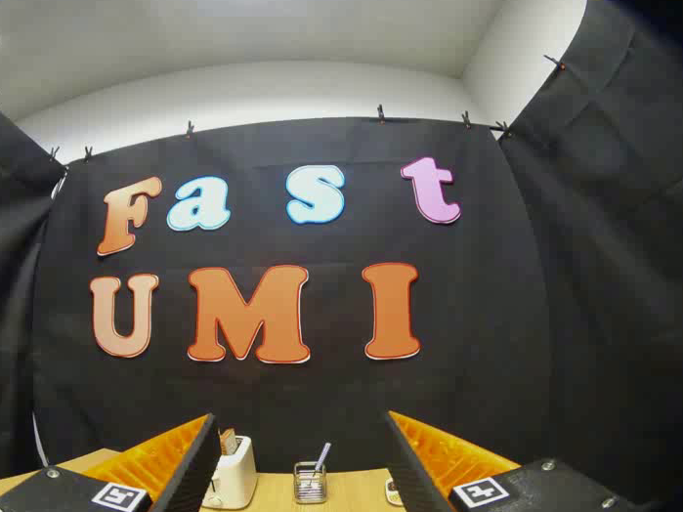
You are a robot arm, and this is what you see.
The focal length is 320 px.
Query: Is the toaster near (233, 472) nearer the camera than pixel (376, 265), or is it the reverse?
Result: The toaster near (233, 472)
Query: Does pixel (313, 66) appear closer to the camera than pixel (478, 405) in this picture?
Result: No
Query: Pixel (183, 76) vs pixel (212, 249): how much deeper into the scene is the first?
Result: 0.963m
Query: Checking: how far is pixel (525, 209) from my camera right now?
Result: 0.995m
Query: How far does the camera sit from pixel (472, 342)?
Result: 0.813m
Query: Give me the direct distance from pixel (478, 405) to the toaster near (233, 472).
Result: 0.660m
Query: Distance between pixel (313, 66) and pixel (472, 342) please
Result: 2.217m
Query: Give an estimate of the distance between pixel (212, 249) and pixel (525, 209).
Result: 1.057m
